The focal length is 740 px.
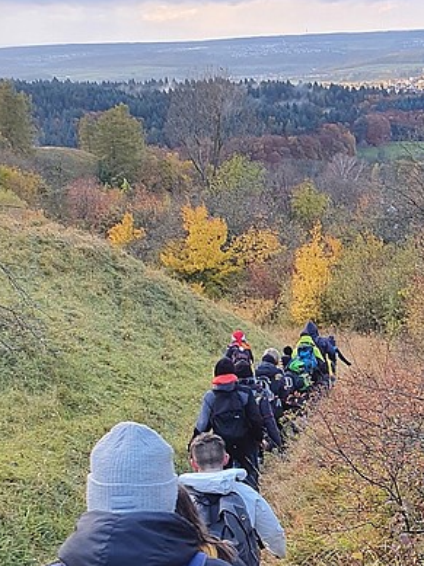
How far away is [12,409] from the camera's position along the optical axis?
8.86m

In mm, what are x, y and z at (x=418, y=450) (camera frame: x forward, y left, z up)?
(4892, -1379, -1116)

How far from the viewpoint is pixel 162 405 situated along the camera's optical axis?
37.2 ft

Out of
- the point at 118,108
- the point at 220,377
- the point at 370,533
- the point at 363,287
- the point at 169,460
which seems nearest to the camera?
the point at 169,460

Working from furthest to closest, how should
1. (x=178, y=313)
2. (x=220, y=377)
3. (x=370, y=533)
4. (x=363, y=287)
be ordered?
(x=363, y=287)
(x=178, y=313)
(x=220, y=377)
(x=370, y=533)

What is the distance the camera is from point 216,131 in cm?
5931

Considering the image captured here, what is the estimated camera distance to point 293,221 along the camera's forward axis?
45.7 metres

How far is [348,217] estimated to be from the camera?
1730 inches

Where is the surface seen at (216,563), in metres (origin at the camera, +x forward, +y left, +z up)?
(2.02, -0.01, -0.77)

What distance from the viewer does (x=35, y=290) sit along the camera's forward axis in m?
14.3

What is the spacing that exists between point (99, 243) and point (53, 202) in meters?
27.8

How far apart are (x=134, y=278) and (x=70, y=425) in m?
8.46

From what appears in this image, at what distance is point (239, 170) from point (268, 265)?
706 inches

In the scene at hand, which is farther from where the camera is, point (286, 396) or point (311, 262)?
point (311, 262)

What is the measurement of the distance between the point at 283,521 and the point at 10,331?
578 centimetres

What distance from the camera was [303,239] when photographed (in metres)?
39.0

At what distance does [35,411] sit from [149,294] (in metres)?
8.04

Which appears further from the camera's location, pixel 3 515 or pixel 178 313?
pixel 178 313

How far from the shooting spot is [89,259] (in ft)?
56.1

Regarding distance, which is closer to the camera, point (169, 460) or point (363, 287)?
point (169, 460)

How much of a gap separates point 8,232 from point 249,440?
449 inches

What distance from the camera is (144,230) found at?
37642 millimetres

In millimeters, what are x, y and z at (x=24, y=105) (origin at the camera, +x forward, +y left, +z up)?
(64106, 16334, 15464)
